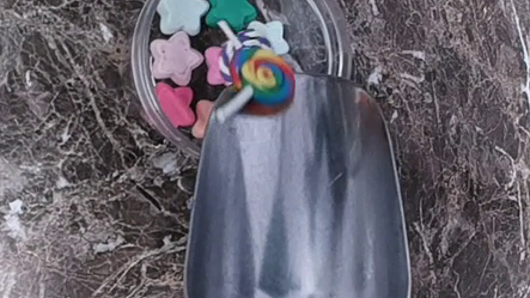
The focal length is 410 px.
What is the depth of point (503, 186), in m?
0.356
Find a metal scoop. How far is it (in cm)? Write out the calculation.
Pixel: (298, 281)
Edge pixels: (187, 295), (409, 263)
Apparent size = sqrt((409 - 187)**2 + (295 - 263)**2) = 224 px
Real size ~ 5.8 cm
Distance from the camera = focal length * real size / apparent size = 410 * 5.8 / 224 = 10.6 cm
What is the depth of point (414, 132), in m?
0.275
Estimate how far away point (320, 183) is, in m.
0.122
